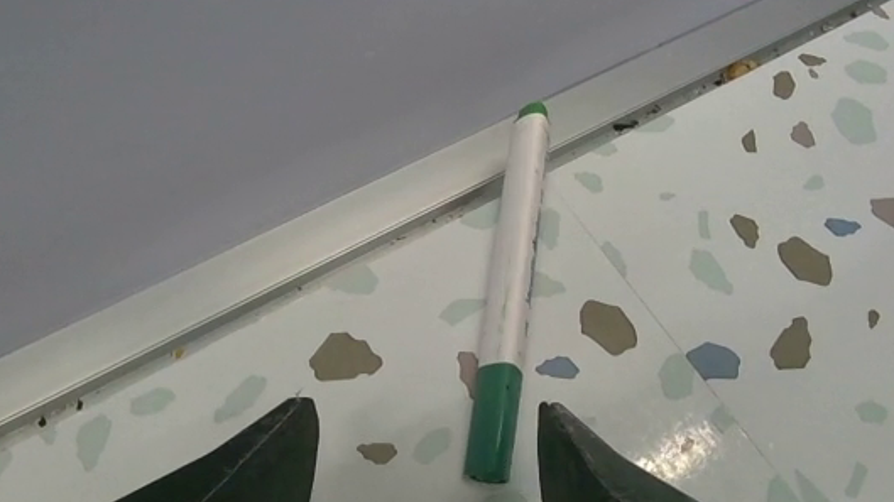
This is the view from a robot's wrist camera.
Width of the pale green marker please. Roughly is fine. 12 mm.
